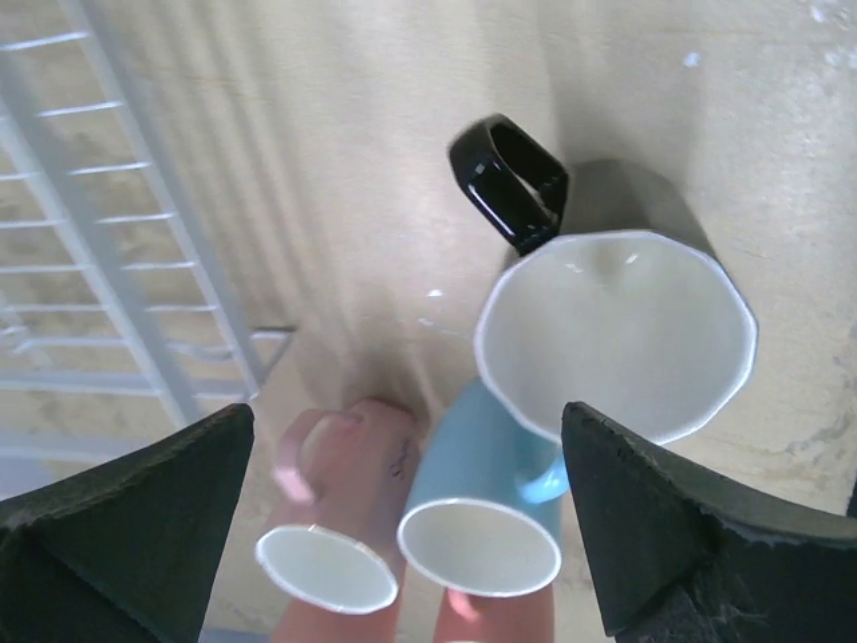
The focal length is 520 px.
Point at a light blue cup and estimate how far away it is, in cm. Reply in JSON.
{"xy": [480, 529], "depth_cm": 30.4}
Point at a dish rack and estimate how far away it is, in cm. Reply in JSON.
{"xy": [40, 154], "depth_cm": 17.1}
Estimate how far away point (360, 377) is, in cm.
35.3
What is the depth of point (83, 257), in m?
0.19
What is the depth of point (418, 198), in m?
0.27
